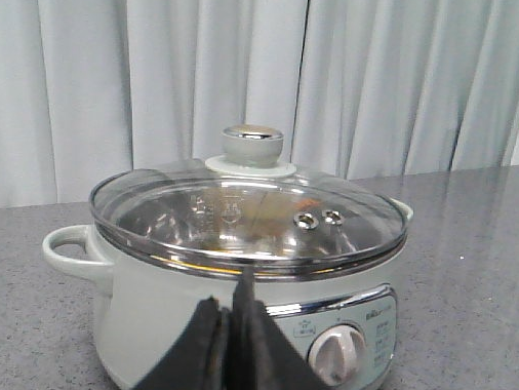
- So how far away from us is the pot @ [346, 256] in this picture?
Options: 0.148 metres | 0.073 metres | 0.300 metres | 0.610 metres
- 0.300 metres
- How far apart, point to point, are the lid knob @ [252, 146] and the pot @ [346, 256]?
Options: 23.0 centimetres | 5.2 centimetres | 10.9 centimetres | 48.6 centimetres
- 10.9 centimetres
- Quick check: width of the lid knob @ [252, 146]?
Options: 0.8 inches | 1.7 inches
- 1.7 inches
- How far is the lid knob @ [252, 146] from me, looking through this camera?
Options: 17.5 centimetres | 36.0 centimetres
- 36.0 centimetres
